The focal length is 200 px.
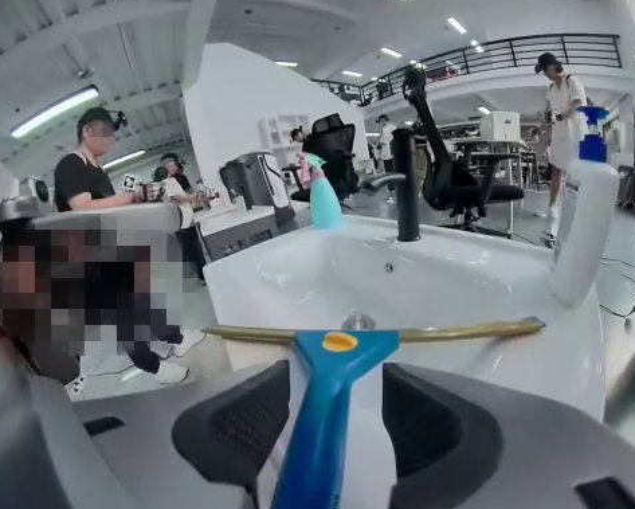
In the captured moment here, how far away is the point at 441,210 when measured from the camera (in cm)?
114.5

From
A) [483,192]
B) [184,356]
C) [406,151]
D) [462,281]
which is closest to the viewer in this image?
[462,281]

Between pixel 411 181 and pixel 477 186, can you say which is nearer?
pixel 411 181

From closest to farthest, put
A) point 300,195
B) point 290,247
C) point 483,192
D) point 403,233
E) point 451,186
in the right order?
point 403,233 < point 290,247 < point 483,192 < point 451,186 < point 300,195

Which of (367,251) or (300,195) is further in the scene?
(300,195)

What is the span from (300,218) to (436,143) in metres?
2.574

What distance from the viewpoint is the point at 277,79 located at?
11.901ft

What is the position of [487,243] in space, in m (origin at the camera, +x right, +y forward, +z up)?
(0.279, 0.270, 0.020)

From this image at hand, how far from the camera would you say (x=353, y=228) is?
48.1 cm

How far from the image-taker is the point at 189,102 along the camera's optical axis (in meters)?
2.509

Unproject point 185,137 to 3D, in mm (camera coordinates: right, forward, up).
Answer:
(-3576, 4644, 3143)

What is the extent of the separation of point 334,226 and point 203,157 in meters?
3.325

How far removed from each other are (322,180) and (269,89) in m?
4.589

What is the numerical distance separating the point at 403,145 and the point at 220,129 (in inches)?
154.00

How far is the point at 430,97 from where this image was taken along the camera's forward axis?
4.789m

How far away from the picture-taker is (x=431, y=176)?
3.597ft

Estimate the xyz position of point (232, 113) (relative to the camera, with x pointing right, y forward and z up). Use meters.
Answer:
(-1.589, 3.244, 2.589)

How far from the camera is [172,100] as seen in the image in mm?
2661

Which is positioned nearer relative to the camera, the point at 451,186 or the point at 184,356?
the point at 451,186

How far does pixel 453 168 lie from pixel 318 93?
4.762 meters

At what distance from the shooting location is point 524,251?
220 mm

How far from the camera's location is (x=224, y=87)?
3.046m

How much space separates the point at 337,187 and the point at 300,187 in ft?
1.634
